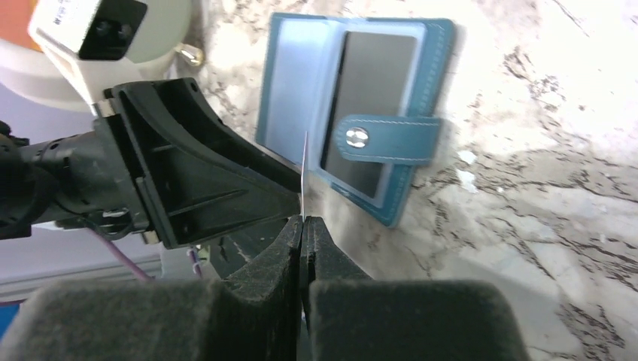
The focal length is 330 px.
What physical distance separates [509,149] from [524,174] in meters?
0.011

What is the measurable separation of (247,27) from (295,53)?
0.133 m

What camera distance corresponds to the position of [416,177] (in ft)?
0.548

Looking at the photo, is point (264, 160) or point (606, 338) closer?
point (606, 338)

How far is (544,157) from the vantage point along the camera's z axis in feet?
0.395

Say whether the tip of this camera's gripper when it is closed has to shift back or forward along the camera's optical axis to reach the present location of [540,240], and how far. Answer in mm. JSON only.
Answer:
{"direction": "back", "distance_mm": 27}

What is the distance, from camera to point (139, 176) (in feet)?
0.632

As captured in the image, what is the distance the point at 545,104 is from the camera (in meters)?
0.119

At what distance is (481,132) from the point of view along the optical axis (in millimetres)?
139

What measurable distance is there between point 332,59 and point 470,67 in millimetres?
86

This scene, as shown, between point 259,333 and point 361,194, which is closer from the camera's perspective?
point 259,333

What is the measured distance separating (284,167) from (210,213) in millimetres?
63

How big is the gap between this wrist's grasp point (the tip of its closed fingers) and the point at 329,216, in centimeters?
7.8

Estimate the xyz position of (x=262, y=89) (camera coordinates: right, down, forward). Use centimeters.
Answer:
(-4.7, -7.4, 26.1)

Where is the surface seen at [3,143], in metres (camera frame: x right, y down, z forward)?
(-0.185, -0.023, 0.188)

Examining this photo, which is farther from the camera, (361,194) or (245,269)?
(361,194)

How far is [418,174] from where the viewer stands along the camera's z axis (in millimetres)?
166

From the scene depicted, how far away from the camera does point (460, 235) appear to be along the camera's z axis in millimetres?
148

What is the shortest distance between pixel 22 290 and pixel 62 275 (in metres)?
0.059

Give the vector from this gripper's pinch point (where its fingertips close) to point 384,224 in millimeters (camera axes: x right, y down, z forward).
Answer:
(41, 4, 28)

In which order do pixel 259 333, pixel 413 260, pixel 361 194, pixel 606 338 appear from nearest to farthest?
pixel 259 333 < pixel 606 338 < pixel 413 260 < pixel 361 194

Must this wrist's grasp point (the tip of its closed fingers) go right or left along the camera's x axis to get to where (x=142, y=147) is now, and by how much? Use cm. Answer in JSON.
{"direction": "left", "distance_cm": 9.2}

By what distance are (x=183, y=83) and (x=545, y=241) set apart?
0.750 ft

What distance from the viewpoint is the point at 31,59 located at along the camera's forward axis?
328mm

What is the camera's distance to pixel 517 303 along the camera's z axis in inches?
5.08

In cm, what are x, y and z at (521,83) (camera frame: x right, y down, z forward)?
(7.8, -3.8, 12.6)

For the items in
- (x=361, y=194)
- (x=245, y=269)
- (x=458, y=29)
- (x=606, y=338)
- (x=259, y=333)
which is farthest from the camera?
(x=361, y=194)
